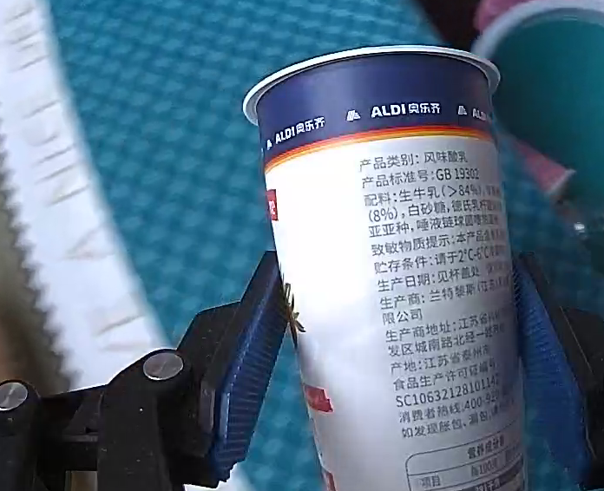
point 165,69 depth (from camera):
241 mm
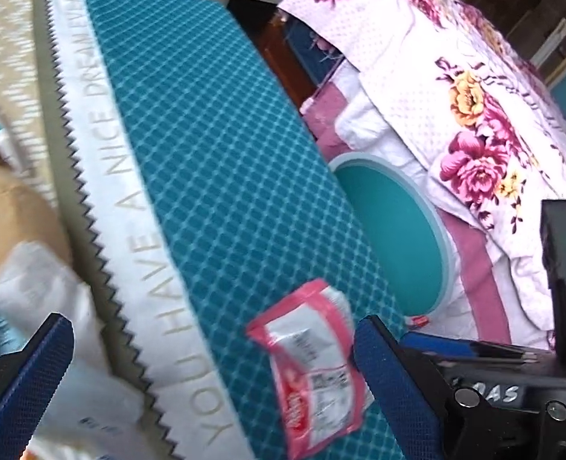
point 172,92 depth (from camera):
297 mm
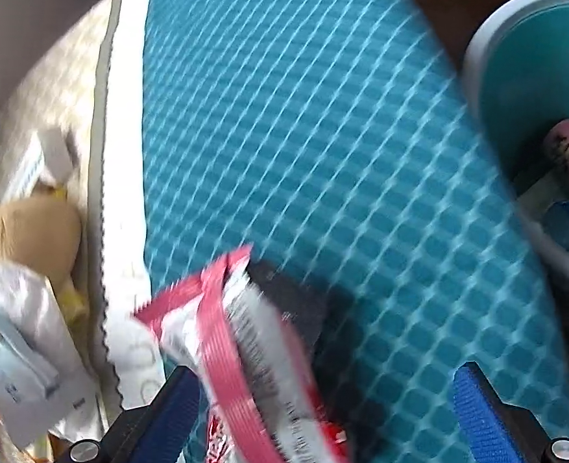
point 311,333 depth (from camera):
152 mm
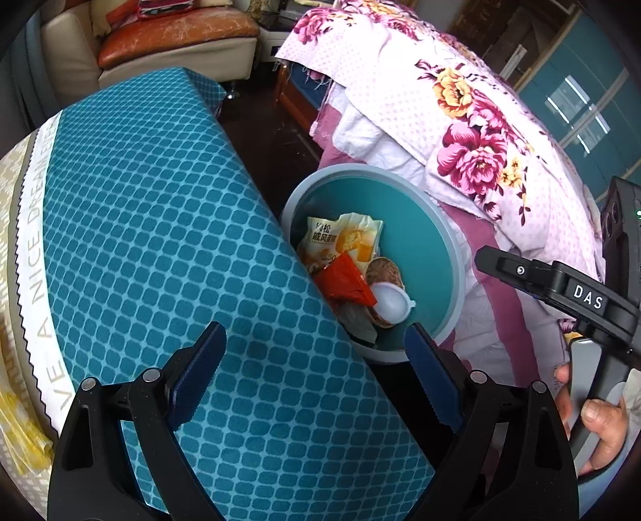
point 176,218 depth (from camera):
147 mm
